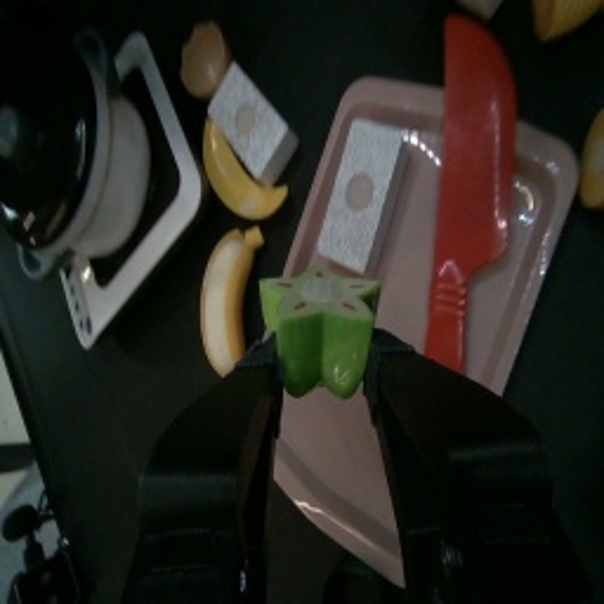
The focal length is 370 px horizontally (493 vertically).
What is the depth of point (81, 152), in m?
0.252
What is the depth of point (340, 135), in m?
0.260
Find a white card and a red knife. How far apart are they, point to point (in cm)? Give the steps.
White card: pixel (362, 194), depth ≈ 23.8 cm
Red knife: pixel (475, 166), depth ≈ 21.7 cm
Gap across the image ≈ 6.4 cm
Depth gap = 23.8 - 21.7 = 2.1 cm
Straight-line distance = √(gap across the image² + depth gap²) = √(6.4² + 2.1²) = 6.7 cm
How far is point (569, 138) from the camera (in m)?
0.210
